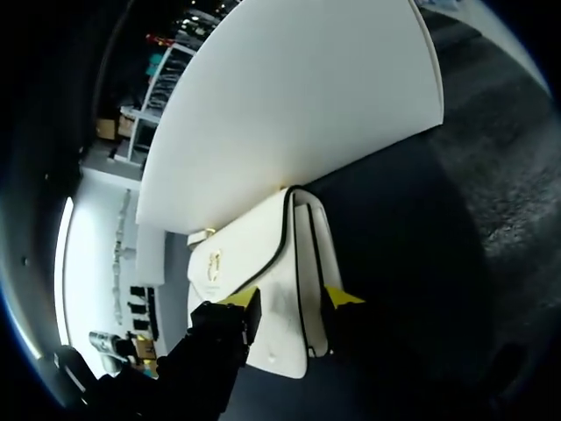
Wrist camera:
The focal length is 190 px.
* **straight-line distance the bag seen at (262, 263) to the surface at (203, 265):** 104 millimetres
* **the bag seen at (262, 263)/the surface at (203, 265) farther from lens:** The surface at (203, 265)
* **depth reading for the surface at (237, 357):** 63 millimetres
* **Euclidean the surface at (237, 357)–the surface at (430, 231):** 134 millimetres
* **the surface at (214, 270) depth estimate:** 162 millimetres
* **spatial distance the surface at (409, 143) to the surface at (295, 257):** 124 millimetres
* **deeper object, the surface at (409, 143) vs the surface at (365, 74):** The surface at (409, 143)
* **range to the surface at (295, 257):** 103 millimetres
